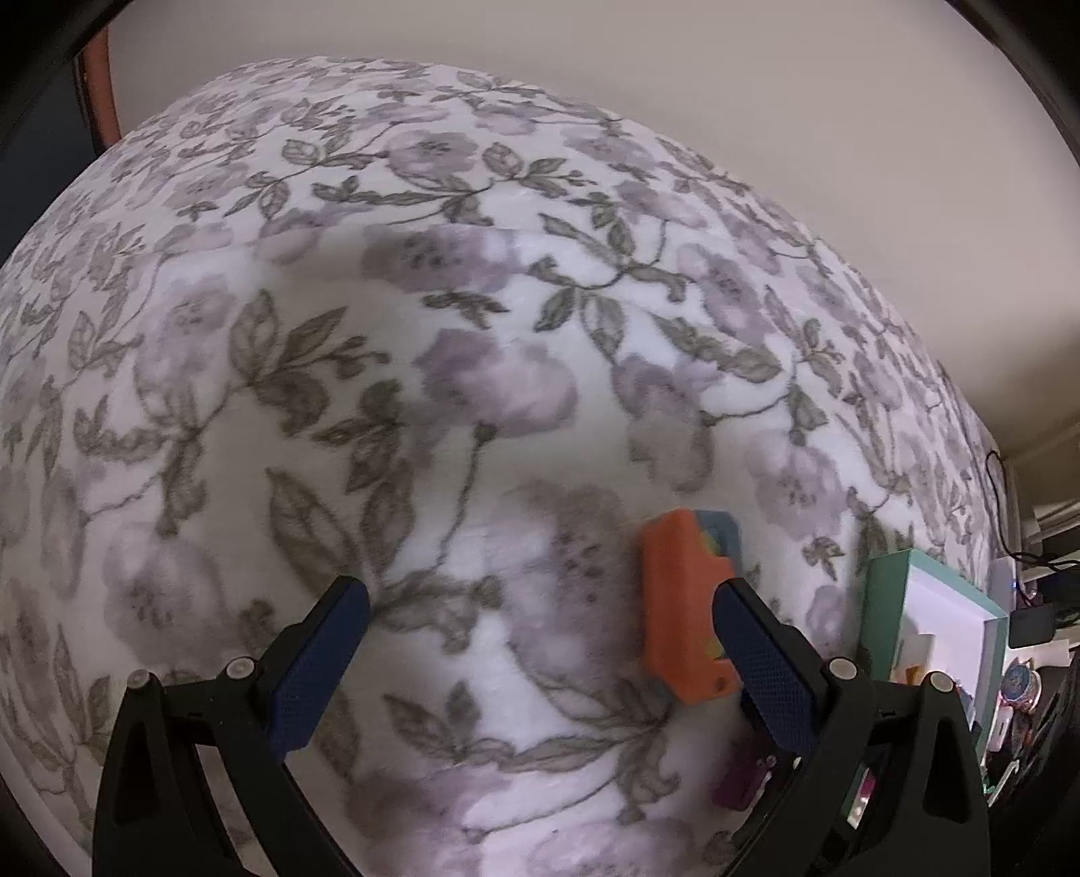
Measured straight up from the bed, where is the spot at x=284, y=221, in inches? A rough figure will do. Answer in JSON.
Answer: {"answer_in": 0}
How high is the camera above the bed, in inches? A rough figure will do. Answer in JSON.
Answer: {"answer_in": 6}
